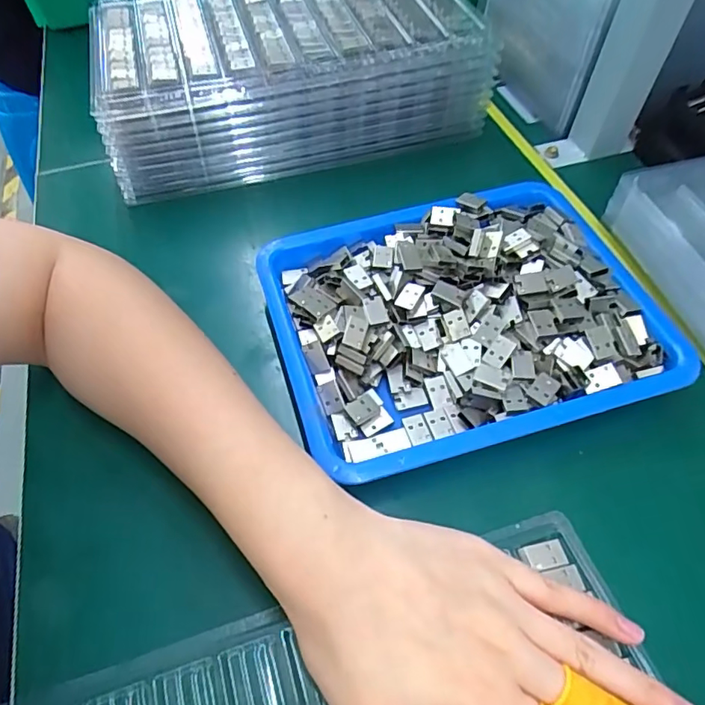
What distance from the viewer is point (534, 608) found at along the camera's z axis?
8.92 inches

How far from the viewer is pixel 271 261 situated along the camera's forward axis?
34.5 centimetres

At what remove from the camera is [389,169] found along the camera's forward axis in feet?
1.451

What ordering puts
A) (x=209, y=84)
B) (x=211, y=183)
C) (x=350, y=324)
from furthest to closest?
(x=211, y=183) > (x=209, y=84) > (x=350, y=324)

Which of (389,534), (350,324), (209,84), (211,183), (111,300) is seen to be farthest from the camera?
(211,183)

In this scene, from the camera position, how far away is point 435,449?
10.49 inches

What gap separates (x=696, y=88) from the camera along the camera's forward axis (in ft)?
1.307

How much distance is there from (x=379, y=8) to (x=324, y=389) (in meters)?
0.316

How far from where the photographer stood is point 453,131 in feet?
1.434

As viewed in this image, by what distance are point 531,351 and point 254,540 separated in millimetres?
182

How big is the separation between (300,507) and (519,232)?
0.712ft

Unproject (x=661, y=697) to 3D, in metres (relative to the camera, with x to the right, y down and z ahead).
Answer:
(0.118, 0.132, 0.214)

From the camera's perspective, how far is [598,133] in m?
0.417

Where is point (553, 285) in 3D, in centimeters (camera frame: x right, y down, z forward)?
(11.6, -3.9, 31.4)

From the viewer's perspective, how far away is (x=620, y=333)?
308 mm

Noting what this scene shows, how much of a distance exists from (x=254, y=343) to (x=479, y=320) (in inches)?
5.45

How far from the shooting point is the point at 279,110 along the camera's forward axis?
383 millimetres

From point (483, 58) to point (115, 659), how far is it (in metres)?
0.438

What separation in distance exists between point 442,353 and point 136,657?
0.706 feet

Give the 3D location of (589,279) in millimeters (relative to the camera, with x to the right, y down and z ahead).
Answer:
(138, -43, 319)

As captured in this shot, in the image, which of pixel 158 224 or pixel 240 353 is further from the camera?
pixel 158 224

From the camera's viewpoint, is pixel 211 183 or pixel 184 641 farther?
pixel 211 183

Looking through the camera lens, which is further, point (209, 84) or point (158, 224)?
point (158, 224)
